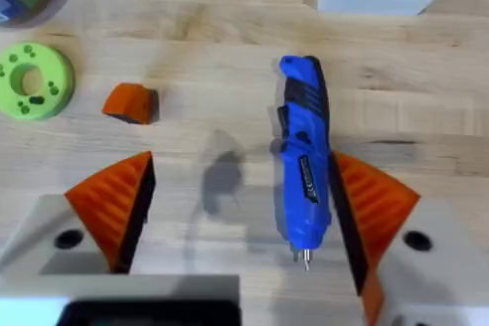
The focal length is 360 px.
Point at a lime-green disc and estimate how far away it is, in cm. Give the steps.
Location: (38, 105)
Edge pixels: (31, 43), (31, 119)
Size in pixels = 119 - 43 = 76 px
True size ≈ 8.6 cm
Distance = focal length · true size / size in pixels = 360 · 8.6 / 76 = 40.7 cm
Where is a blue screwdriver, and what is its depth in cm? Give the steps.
Location: (303, 112)
Edge pixels: (301, 57), (309, 265)
Size in pixels = √((309 - 301)² + (265 - 57)²) = 208 px
True size ≈ 22.7 cm
Distance = focal length · true size / size in pixels = 360 · 22.7 / 208 = 39.3 cm
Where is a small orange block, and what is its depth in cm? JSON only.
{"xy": [131, 101], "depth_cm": 35.5}
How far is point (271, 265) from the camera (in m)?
0.41
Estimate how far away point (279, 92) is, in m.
0.42
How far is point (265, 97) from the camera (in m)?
0.42
